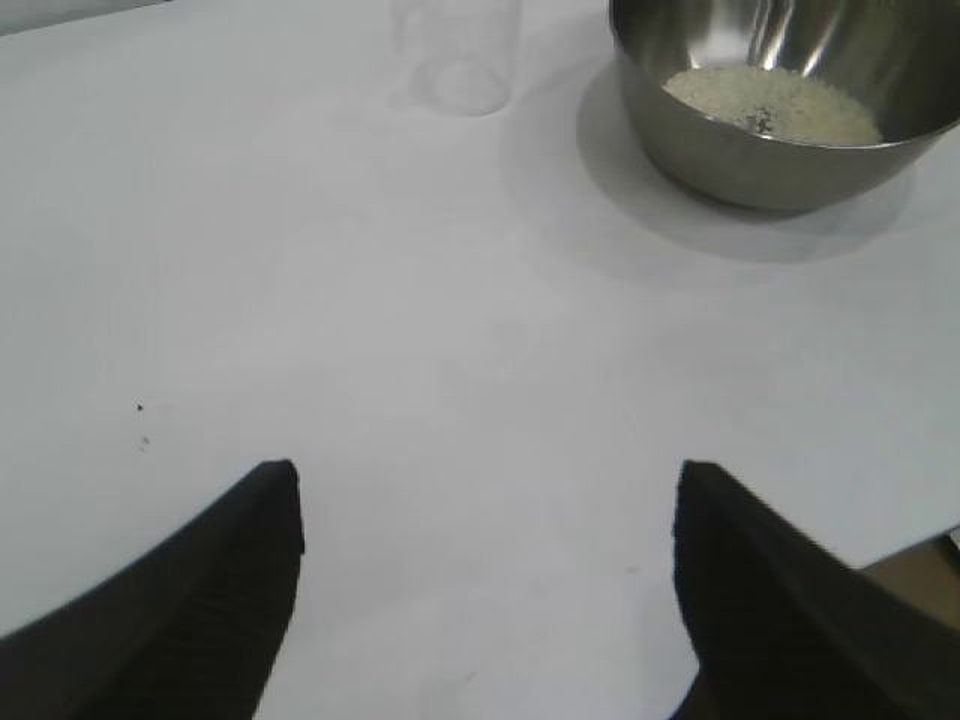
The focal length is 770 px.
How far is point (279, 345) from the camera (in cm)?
40.6
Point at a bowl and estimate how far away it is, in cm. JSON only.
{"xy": [888, 53], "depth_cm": 49.0}
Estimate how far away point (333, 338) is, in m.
0.411
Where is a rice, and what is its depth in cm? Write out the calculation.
Location: (777, 104)
Opposite edges: (667, 81), (875, 122)
Size in pixels = √((875 - 667)² + (122 - 81)²) = 212 px
Actual size ≈ 13.3 cm
Depth = focal length · actual size / size in pixels = 770 · 13.3 / 212 = 48.3 cm
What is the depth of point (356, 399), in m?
0.389
